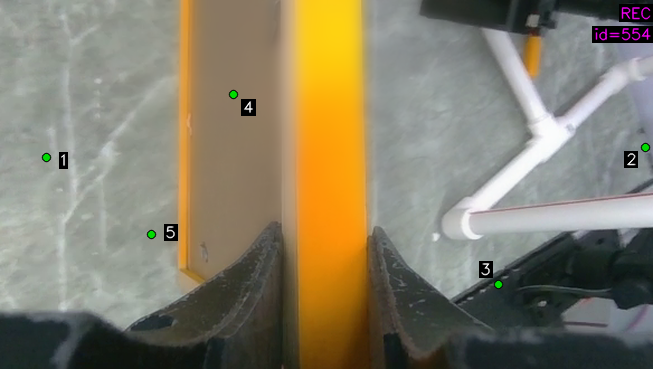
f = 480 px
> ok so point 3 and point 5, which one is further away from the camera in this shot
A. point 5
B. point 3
B. point 3
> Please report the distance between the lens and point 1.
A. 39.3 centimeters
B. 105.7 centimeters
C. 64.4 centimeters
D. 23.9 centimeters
A. 39.3 centimeters
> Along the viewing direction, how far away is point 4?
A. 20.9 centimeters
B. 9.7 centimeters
A. 20.9 centimeters
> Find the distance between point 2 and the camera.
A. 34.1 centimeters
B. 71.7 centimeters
B. 71.7 centimeters
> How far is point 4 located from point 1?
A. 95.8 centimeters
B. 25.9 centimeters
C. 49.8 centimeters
B. 25.9 centimeters
